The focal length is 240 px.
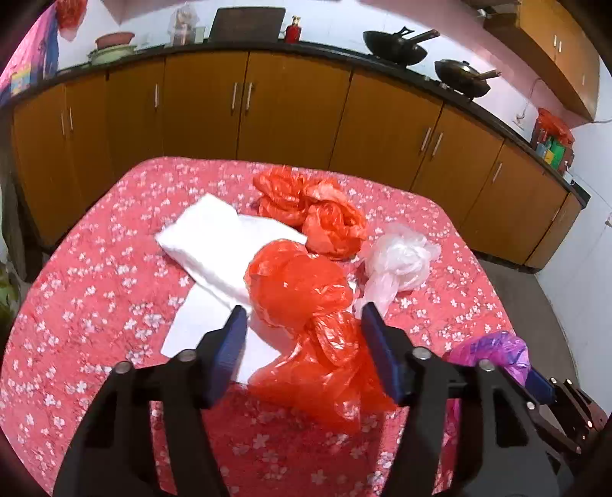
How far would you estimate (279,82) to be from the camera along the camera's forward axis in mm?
687

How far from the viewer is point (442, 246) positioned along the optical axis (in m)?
0.285

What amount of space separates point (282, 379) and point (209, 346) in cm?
4.1

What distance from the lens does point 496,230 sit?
1015 millimetres

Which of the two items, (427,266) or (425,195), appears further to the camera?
(425,195)

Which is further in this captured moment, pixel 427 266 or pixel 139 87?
pixel 139 87

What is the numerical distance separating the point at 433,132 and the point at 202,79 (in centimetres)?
92.2

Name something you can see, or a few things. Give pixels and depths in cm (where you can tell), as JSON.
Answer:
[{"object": "crumpled red plastic bag", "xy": [294, 279], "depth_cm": 11.8}, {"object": "flowered red tablecloth", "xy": [95, 286]}, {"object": "clear white bag", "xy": [397, 260]}]

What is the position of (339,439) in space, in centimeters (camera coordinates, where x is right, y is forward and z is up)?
(2.1, 10.8, -11.7)

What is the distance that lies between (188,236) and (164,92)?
0.946 meters

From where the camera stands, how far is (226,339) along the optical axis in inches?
3.35

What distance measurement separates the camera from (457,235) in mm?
318

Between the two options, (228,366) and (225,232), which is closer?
(228,366)

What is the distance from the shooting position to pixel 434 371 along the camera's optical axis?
0.205 feet

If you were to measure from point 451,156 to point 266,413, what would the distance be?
1.060 meters

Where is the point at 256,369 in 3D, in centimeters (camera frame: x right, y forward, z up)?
(-3.2, 13.5, -7.8)

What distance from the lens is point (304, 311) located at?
4.33 inches

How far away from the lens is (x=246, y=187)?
0.293 meters
